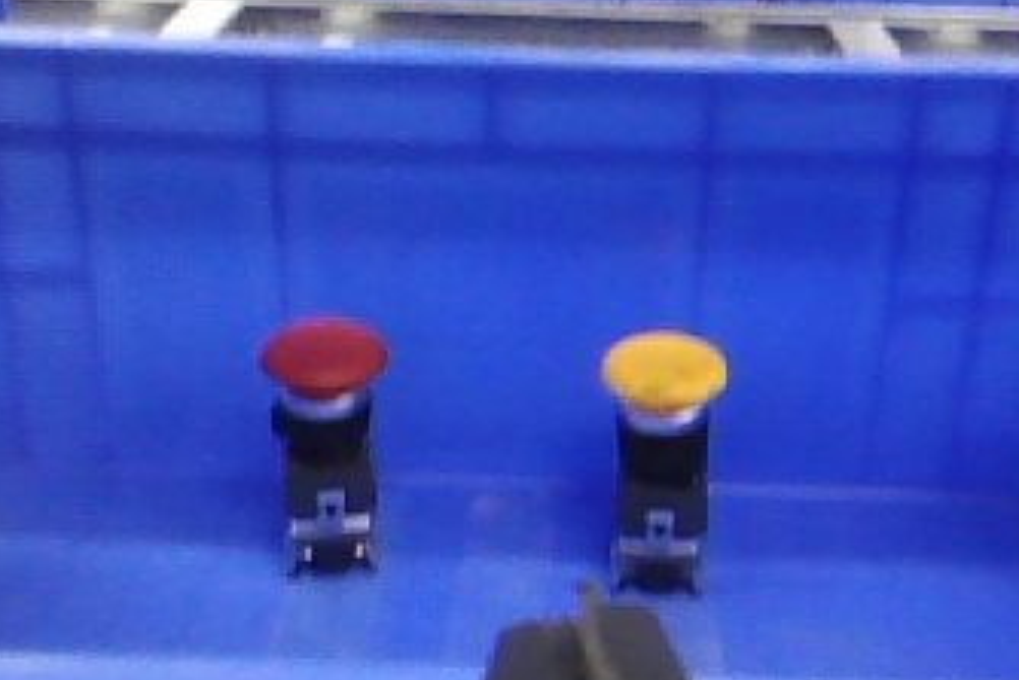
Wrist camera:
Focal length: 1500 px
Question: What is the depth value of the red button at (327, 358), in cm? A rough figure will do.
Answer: 46 cm.

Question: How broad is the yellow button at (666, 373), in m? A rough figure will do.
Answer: 0.04 m.

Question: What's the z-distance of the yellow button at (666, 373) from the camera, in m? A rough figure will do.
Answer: 0.46 m.

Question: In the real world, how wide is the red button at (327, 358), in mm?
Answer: 39 mm.

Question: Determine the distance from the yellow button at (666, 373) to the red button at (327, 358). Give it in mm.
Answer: 104 mm.

